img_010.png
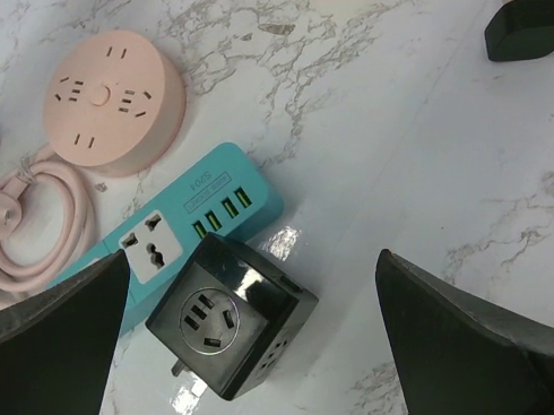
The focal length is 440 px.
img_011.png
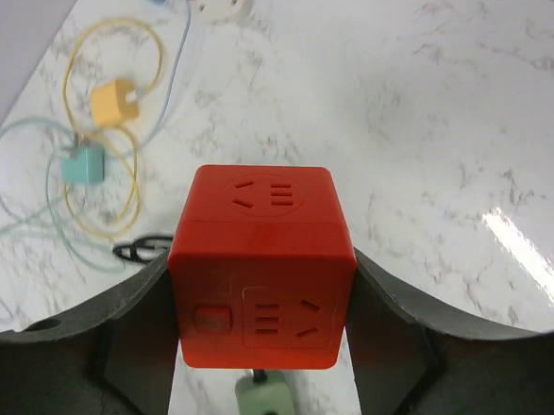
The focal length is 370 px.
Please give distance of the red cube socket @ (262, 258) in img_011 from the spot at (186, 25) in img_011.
33.6 centimetres.
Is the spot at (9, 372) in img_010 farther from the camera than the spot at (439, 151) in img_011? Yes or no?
No.
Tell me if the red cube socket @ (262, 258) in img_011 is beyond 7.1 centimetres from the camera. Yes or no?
Yes.
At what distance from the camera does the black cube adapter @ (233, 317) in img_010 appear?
20.8 centimetres.
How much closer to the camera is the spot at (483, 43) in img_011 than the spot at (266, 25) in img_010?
4.7 centimetres.
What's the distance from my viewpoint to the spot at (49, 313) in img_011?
49.0 centimetres.
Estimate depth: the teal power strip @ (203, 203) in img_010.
25.6 centimetres.
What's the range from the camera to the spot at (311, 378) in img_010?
25.1 centimetres.
